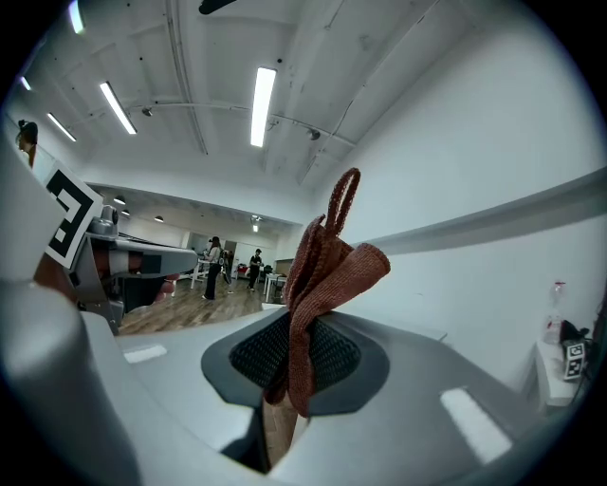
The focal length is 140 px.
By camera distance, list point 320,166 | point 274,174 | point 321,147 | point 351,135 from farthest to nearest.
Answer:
point 274,174 > point 320,166 > point 321,147 > point 351,135

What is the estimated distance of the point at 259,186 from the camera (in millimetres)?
2896

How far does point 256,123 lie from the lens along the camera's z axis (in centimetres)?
147.9

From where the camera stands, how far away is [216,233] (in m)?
4.999

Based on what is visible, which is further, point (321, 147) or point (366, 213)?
point (321, 147)

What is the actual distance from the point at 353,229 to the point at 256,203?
2.038 meters

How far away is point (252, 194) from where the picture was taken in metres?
2.832

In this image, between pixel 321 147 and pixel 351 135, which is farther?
pixel 321 147

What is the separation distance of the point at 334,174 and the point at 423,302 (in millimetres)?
2260

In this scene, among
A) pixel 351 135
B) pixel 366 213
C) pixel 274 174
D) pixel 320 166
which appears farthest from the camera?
pixel 274 174

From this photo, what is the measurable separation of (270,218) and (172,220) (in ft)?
15.373

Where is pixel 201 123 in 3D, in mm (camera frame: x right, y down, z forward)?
(-1812, -2087, 1855)

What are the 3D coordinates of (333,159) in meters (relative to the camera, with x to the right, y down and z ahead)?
(0.522, -1.319, 2.182)

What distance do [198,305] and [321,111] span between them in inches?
152.57

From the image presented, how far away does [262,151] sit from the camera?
2.543 m

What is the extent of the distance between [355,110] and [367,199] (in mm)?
1126

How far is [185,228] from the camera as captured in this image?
470.7 centimetres

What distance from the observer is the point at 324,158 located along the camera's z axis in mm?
2251

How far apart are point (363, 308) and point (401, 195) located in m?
1.185

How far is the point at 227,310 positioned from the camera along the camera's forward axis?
2.455m

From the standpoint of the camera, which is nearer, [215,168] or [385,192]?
[385,192]

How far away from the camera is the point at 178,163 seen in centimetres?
238.5

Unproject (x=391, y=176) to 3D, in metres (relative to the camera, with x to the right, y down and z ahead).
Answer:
(0.842, -0.597, 1.165)
